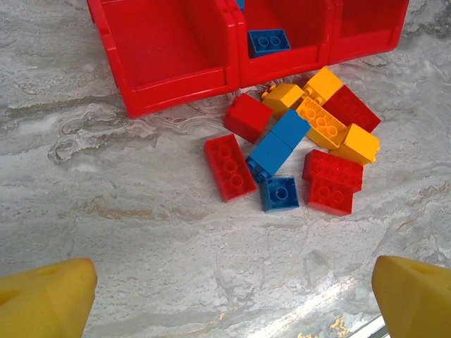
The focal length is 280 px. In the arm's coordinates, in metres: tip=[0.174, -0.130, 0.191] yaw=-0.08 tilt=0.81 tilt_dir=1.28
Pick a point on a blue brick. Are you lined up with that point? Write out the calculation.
Blue brick: at (292, 128)
Where the gripper would land, going straight down: (191, 268)
Gap right in the picture ~ 0.098 m
Gap up in the picture ~ 0.141 m
Picture right, in the arm's axes = (cos(yaw), sin(yaw)) = (cos(-0.08), sin(-0.08)) = (0.997, -0.080)
Picture up, in the arm's axes = (-sin(yaw), cos(yaw)) = (0.080, 0.997)
Move = gap right * picture right + gap up * picture up = 0.098 * (0.997, -0.080) + 0.141 * (0.080, 0.997) = (0.109, 0.133) m
Goal = tip + move = (0.174, -0.130) + (0.109, 0.133) = (0.283, 0.003) m
Length of the move = sqrt(0.109**2 + 0.133**2) = 0.172 m
Lined up (within 0.02 m)? 0.172 >= 0.02, so no
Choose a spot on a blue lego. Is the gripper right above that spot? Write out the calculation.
Blue lego: at (277, 191)
Where the gripper would land, going straight down: (191, 268)
Gap right in the picture ~ 0.086 m
Gap up in the picture ~ 0.076 m
Picture right, in the arm's axes = (cos(yaw), sin(yaw)) = (cos(-0.08), sin(-0.08)) = (0.997, -0.080)
Picture up, in the arm's axes = (-sin(yaw), cos(yaw)) = (0.080, 0.997)
Move = gap right * picture right + gap up * picture up = 0.086 * (0.997, -0.080) + 0.076 * (0.080, 0.997) = (0.092, 0.069) m
Goal = tip + move = (0.174, -0.130) + (0.092, 0.069) = (0.266, -0.061) m
Length of the move = sqrt(0.092**2 + 0.069**2) = 0.115 m
Lined up (within 0.02 m)? 0.115 >= 0.02, so no
